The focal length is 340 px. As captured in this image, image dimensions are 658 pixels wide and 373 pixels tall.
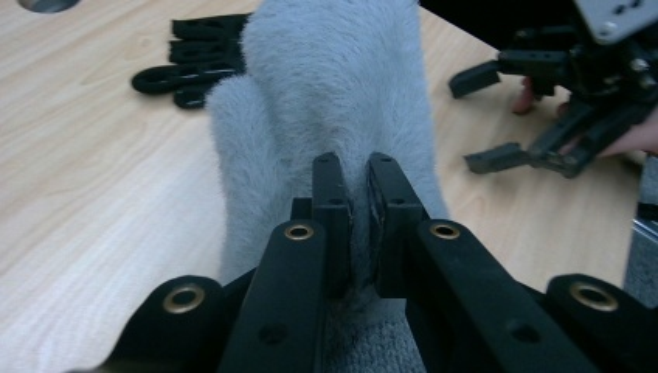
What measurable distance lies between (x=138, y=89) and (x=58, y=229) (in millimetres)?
109

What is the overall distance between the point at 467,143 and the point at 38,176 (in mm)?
320

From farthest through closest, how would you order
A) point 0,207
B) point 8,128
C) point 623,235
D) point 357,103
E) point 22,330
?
point 623,235 → point 8,128 → point 0,207 → point 22,330 → point 357,103

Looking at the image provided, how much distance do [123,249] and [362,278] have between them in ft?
0.547

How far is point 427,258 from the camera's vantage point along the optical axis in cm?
7.1

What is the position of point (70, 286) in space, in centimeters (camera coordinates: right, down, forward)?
(-14.8, 5.7, 19.1)

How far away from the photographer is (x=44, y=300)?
0.186 m

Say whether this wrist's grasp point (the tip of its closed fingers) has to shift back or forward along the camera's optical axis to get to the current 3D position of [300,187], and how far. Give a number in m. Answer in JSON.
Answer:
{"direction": "forward", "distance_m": 0.029}

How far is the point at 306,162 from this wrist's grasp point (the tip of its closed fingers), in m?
0.037

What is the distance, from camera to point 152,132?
245mm

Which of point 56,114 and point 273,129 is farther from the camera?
point 56,114

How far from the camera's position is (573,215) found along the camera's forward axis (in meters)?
0.272

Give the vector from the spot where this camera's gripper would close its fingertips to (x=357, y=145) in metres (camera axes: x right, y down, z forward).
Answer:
(0.002, -0.019, 0.024)

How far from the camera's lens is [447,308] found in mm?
61

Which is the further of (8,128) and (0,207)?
(8,128)

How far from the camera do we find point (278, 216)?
14.2cm

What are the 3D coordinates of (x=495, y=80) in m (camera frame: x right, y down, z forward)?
(0.145, -0.093, 0.291)

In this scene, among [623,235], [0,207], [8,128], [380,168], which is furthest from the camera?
[623,235]

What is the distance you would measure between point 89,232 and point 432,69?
313 mm

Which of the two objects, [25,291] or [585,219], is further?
[585,219]

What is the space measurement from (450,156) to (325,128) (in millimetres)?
178

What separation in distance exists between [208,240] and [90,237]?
0.070 m

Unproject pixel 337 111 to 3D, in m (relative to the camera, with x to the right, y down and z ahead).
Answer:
(0.003, -0.030, 0.134)

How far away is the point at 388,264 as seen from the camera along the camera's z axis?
0.090m

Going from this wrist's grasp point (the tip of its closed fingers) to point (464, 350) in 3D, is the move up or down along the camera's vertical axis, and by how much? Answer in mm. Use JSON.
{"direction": "down", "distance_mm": 25}

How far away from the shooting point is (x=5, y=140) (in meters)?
0.225

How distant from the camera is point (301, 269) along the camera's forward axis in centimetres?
6.6
